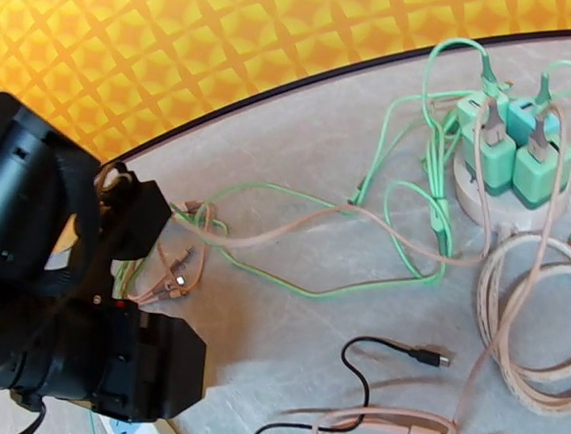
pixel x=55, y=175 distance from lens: 5in
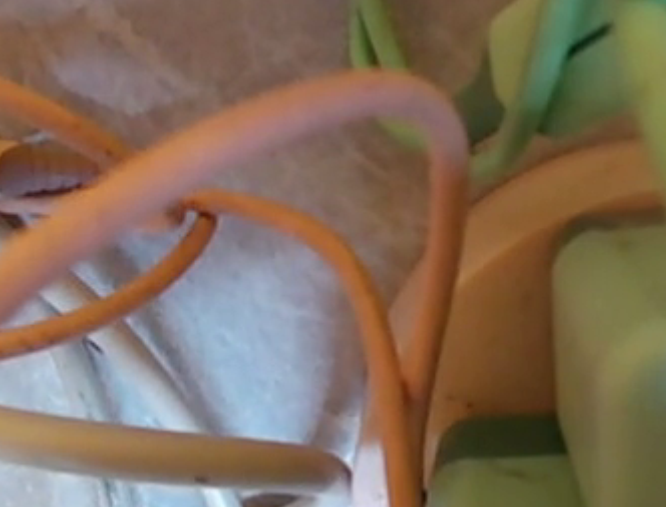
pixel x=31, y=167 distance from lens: 5in
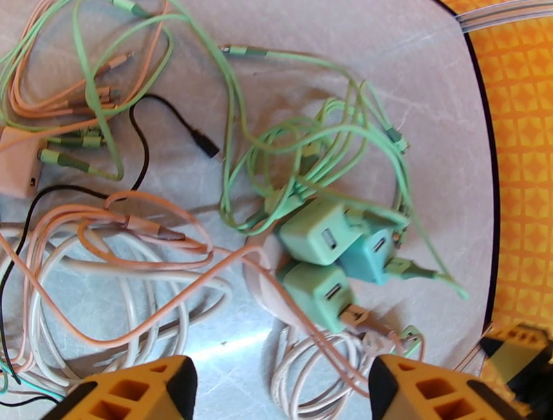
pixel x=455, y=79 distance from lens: 15in
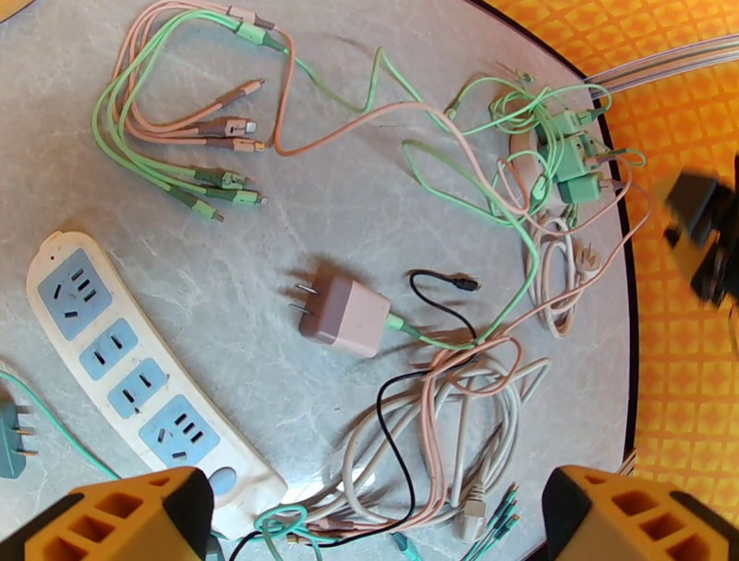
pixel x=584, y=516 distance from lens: 3in
